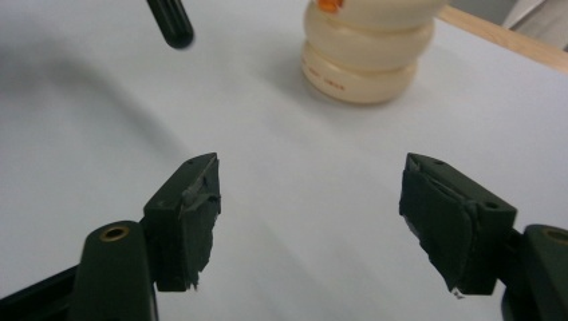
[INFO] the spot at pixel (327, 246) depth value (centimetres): 17.2
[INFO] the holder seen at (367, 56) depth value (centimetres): 20.8
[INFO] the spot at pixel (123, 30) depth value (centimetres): 31.3
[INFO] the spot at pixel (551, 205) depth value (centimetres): 19.4
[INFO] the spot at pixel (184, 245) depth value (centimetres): 6.9
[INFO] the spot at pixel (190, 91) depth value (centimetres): 25.5
